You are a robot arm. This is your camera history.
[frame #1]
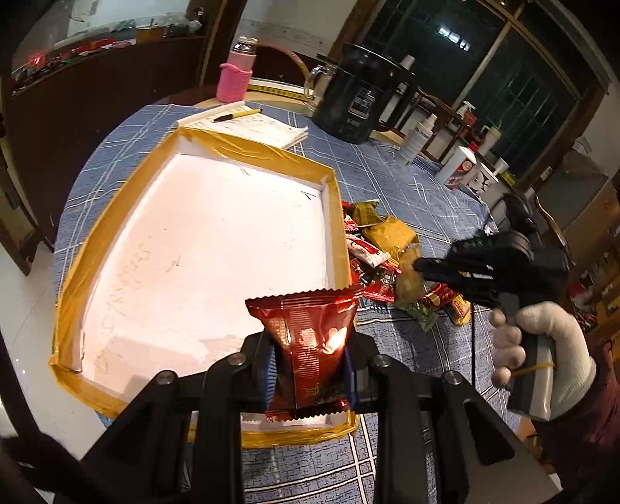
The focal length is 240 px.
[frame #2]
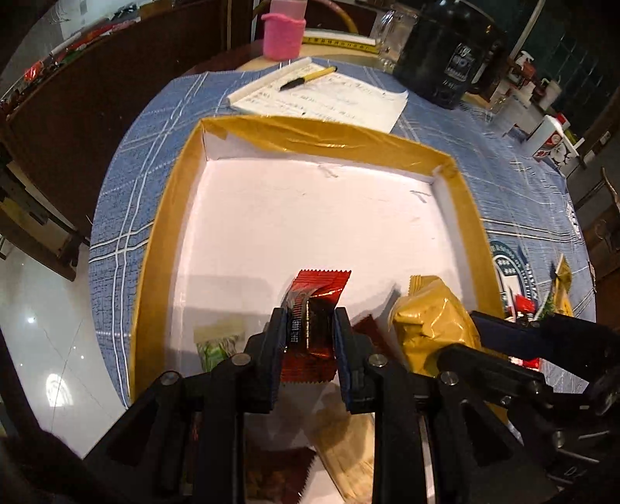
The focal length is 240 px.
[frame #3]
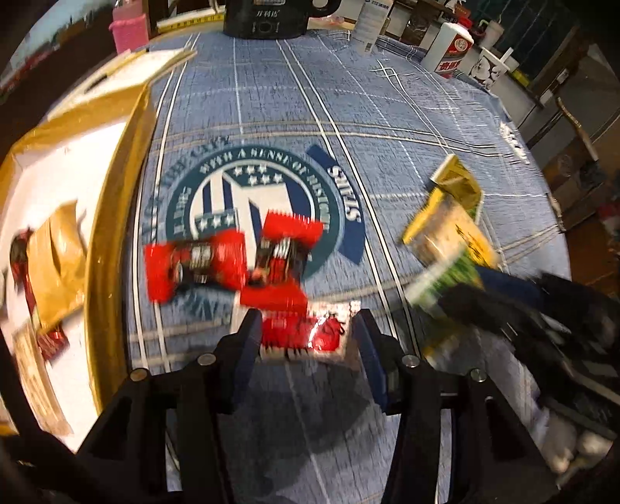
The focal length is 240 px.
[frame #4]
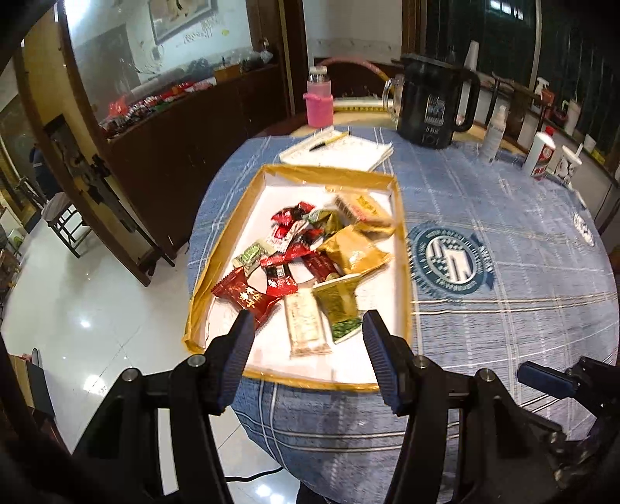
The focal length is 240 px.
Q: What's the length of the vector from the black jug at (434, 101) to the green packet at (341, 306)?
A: 49.3 centimetres.
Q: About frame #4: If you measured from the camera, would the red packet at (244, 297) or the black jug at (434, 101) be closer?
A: The red packet.
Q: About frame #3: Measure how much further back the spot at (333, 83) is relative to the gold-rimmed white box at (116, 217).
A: 12.3 centimetres.
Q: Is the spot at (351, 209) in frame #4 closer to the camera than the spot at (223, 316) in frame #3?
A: Nope.
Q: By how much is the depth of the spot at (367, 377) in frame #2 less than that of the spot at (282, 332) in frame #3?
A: 4.8 centimetres.
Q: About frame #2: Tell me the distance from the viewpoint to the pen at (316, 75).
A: 26.3 centimetres.
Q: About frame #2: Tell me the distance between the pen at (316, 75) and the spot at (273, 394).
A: 35.6 centimetres.
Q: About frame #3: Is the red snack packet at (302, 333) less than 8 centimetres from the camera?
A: Nope.
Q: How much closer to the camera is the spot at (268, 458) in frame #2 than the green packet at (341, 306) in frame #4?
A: 14.1 centimetres.
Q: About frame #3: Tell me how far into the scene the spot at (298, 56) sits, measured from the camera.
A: 24.9 centimetres.
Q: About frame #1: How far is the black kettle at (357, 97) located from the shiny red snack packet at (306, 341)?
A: 50.7 centimetres.
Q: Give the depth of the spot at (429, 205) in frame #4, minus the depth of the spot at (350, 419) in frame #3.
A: 24.7 centimetres.
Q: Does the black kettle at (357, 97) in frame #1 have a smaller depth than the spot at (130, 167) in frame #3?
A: Nope.
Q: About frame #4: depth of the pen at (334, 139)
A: 49.3 centimetres.
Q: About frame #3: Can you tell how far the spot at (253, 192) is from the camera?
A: 15.4 centimetres.
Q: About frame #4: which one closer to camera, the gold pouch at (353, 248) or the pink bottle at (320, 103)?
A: The gold pouch.
